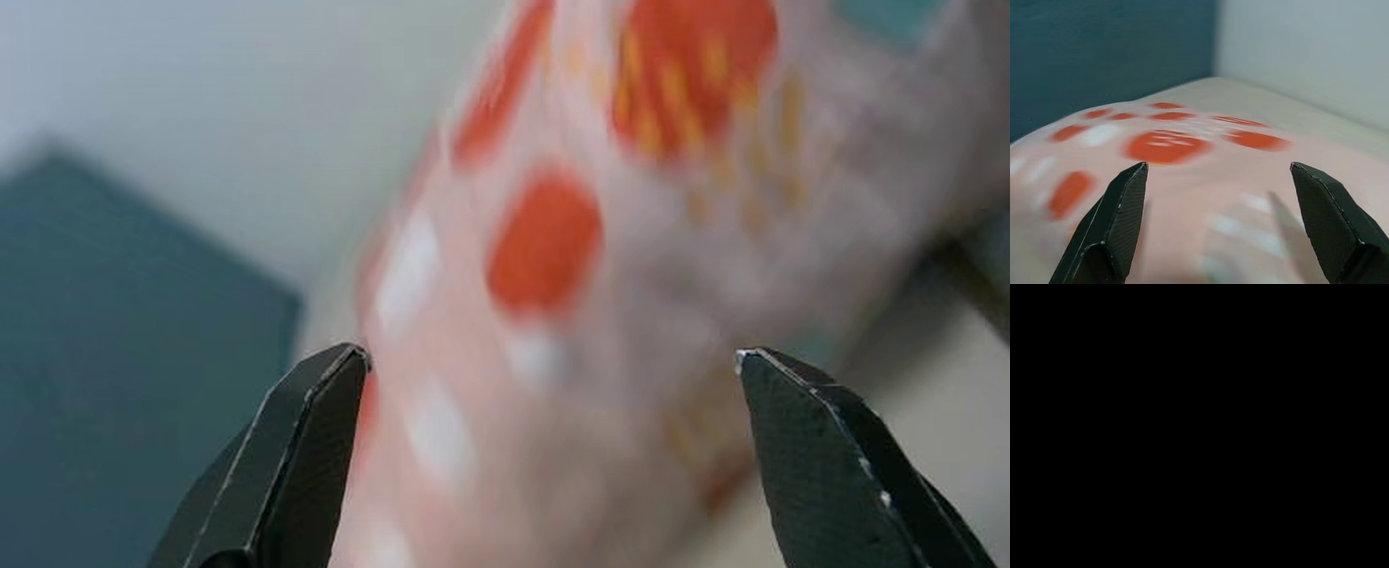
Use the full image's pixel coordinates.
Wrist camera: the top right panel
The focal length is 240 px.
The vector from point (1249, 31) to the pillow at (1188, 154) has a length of 32.4 inches.
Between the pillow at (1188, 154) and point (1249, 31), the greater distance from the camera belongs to point (1249, 31).
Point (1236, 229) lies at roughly 4.9 inches from the camera.
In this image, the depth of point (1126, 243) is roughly 3.1 inches.
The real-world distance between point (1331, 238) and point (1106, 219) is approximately 2.8 inches.
